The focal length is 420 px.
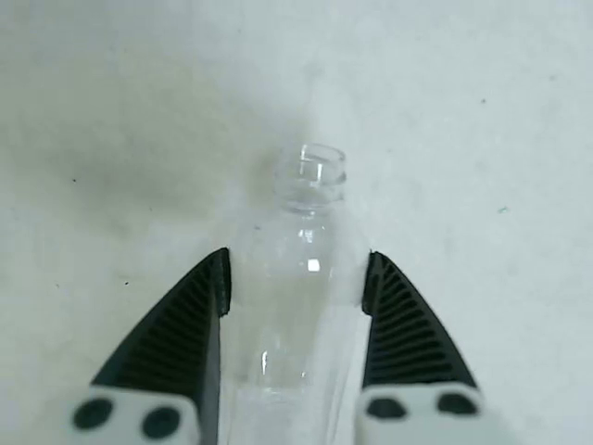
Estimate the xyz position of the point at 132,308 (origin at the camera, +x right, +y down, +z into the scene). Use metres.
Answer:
(-0.064, 0.032, 0.157)

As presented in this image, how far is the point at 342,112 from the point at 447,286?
72 millimetres

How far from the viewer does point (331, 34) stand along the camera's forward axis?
0.385 feet

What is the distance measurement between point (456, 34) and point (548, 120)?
0.038 metres

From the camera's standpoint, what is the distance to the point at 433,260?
14.4cm

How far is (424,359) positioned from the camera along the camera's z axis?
0.300 ft

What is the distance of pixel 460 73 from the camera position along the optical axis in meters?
0.120

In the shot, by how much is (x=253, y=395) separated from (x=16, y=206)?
10.8 centimetres

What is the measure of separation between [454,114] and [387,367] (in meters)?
0.077

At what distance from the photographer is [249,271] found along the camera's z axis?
0.142m

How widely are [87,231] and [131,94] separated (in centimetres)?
5.1

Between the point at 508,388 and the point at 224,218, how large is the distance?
0.129 metres

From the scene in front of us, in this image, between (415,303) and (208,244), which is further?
(208,244)

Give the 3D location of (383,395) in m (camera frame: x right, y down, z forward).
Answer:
(0.014, 0.031, 0.076)

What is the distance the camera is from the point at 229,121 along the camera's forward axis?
0.420 feet

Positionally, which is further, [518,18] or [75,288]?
[75,288]

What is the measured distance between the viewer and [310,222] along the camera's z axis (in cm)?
13.5

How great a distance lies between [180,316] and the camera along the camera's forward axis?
0.102m

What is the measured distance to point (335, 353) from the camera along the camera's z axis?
153 mm

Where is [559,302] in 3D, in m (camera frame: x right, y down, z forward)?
(0.091, 0.028, 0.149)
